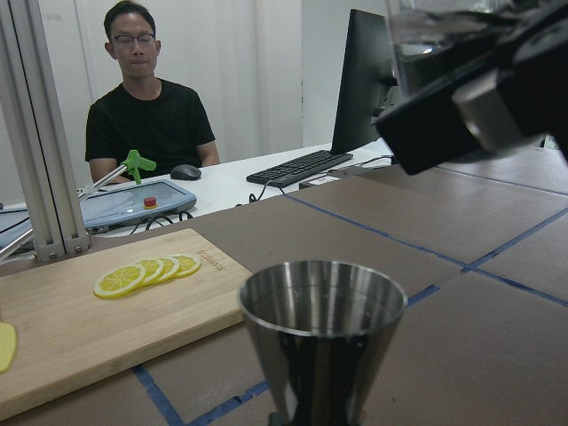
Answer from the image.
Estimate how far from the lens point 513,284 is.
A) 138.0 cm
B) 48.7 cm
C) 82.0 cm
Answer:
B
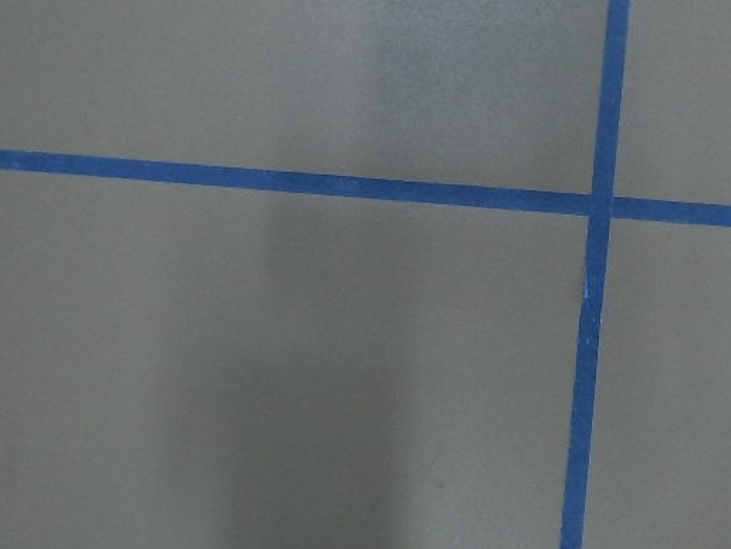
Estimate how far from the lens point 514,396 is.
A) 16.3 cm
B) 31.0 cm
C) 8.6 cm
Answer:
B
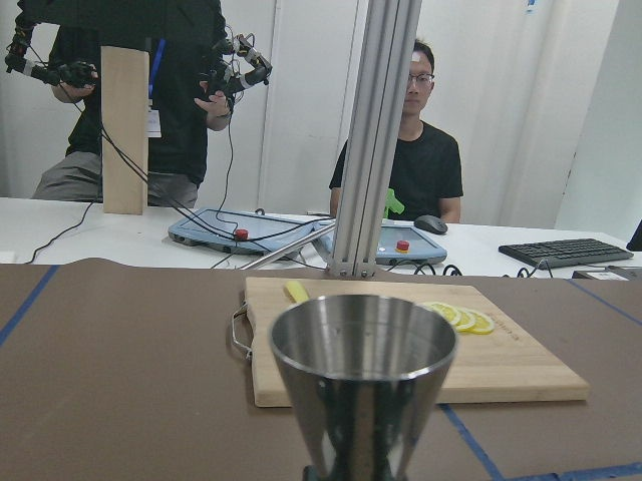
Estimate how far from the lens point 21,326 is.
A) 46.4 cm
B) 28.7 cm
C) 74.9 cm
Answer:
A
